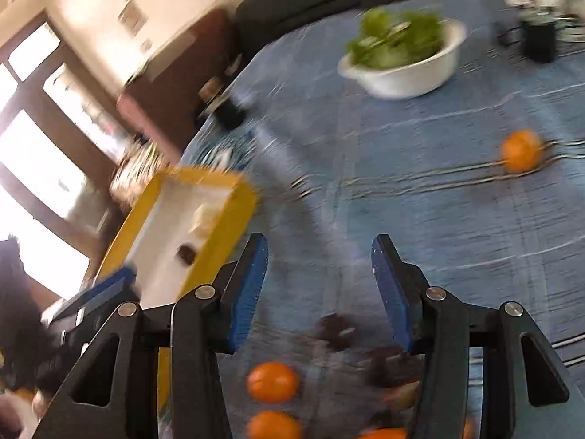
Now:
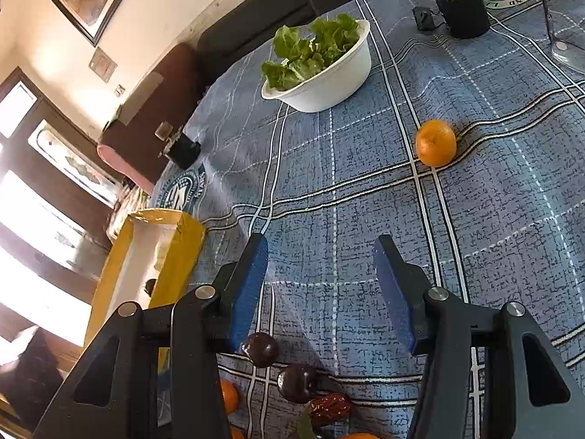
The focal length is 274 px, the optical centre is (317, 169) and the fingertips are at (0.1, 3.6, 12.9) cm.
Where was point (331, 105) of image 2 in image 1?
[411, 96]
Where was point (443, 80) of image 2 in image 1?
[523, 96]
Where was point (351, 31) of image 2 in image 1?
[437, 29]
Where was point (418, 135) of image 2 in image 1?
[510, 141]
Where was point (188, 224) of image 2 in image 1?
[240, 190]
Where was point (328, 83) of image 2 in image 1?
[418, 73]
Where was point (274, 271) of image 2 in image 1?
[355, 251]
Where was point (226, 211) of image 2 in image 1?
[288, 182]
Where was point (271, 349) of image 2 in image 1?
[352, 331]
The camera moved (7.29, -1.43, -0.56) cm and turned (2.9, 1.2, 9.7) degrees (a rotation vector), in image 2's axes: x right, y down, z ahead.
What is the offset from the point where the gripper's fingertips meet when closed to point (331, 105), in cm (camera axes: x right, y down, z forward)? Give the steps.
Match in image 1: (411, 96)
Lens distortion: too large to triangulate
Depth: about 29.9 cm
Right of the camera = (x - centre x) * depth / focal length = (331 - 317) * 29.9 / 274 = 1.5 cm
Down from the camera = (y - centre y) * depth / focal length = (105 - 169) * 29.9 / 274 = -7.0 cm
Offset = (right, down, depth) - fingertips = (1.5, -7.0, 29.9) - (0.1, 3.6, 12.9) = (1.4, -10.6, 17.0) cm
Would the fingertips close on that exact spot? no
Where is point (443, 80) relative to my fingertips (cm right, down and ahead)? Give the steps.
Match in image 1: (523, 96)
Lens distortion: too large to triangulate
Depth: about 23.1 cm
Right of the camera: about 12.0 cm
Down from the camera: about -8.4 cm
Offset = (right, down, depth) - fingertips = (12.0, -8.4, 23.1) - (0.1, 3.6, 12.9) = (11.9, -12.0, 10.2) cm
Would the fingertips close on that exact spot? no
